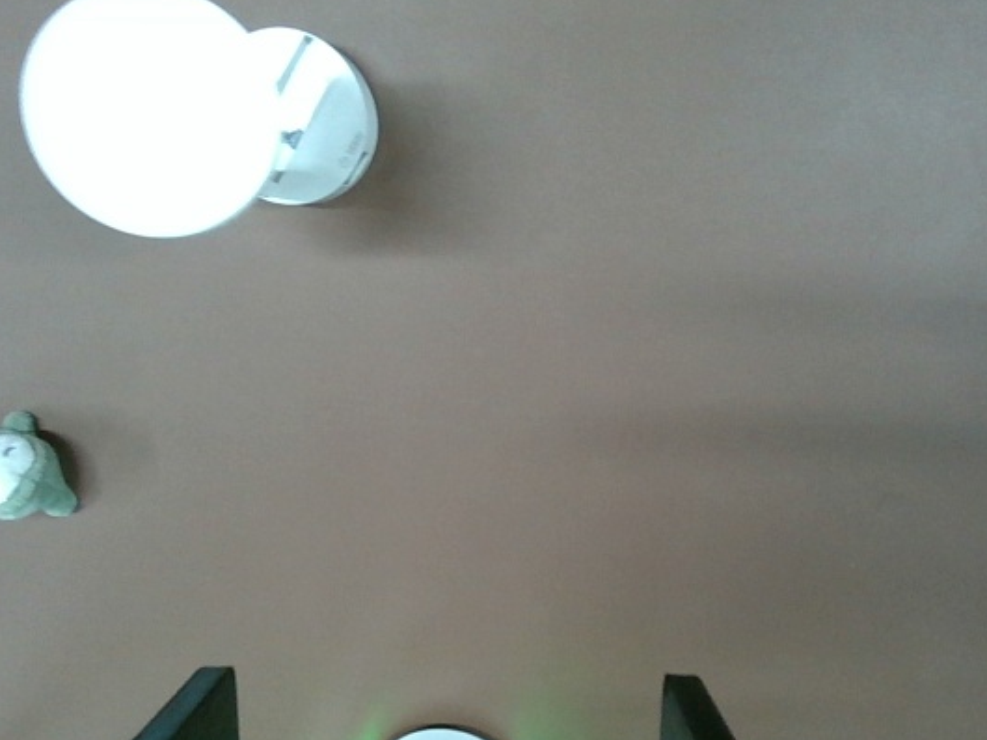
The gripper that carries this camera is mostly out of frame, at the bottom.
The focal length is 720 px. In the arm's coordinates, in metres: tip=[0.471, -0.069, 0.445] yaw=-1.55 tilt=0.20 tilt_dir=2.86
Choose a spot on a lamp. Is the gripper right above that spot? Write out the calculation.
Lamp: at (168, 116)
Where the gripper would land: (514, 366)
Offset right in the picture ≈ -0.155 m
Offset up in the picture ≈ 0.164 m
Picture right, in the arm's axes = (cos(yaw), sin(yaw)) = (cos(-1.55), sin(-1.55)) = (0.021, -1.000)
Picture up, in the arm's axes = (-sin(yaw), cos(yaw)) = (1.000, 0.021)
Move = offset right × picture right + offset up × picture up = -0.155 × (0.021, -1.000) + 0.164 × (1.000, 0.021) = (0.161, 0.158) m
Goal = tip + move = (0.471, -0.069) + (0.161, 0.158) = (0.632, 0.089) m
Distance to move = √(0.161² + 0.158²) = 0.226 m
Lined up (within 0.02 m)? 0.226 ≥ 0.02, so no
